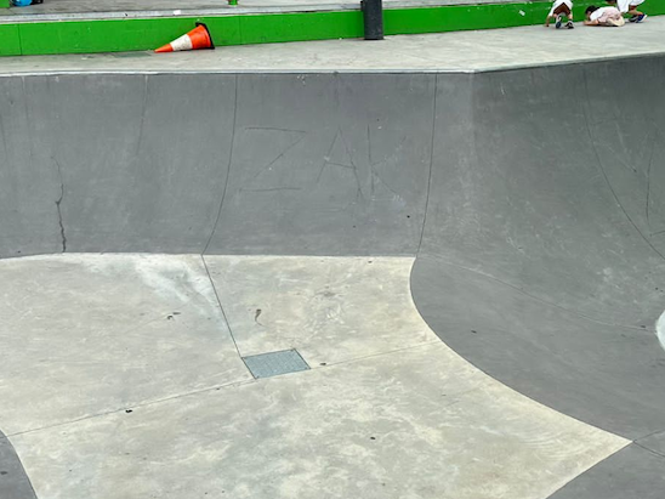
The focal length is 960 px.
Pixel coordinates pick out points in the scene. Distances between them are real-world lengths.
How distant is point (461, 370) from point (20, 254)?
442 cm

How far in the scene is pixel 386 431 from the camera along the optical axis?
6.03 meters

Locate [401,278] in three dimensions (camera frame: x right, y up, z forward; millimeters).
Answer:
(610, -255, 8445)

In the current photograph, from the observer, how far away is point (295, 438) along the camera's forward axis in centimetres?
597

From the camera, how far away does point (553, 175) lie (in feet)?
31.4

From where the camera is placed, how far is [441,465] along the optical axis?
565cm

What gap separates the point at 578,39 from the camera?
13088mm

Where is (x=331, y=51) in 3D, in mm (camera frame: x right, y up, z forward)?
(3, 2480, 12024)

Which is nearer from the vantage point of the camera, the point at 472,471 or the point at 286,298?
the point at 472,471

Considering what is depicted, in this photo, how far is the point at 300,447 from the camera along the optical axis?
5881 millimetres

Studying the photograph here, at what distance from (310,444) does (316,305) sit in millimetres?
2183

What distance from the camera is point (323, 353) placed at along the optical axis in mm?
7121

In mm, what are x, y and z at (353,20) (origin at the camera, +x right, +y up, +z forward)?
(306, 3208, 13371)

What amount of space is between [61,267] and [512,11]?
907 cm

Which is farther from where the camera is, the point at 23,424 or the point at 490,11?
the point at 490,11

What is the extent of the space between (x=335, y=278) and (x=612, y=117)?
12.9 feet

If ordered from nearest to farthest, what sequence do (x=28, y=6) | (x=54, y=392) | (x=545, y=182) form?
(x=54, y=392)
(x=545, y=182)
(x=28, y=6)

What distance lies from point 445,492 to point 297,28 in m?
8.86

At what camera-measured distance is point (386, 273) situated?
8566 mm

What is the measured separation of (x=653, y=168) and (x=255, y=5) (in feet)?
20.7

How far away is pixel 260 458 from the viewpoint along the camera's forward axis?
19.0 feet

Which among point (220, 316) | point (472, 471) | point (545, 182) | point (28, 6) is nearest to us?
point (472, 471)
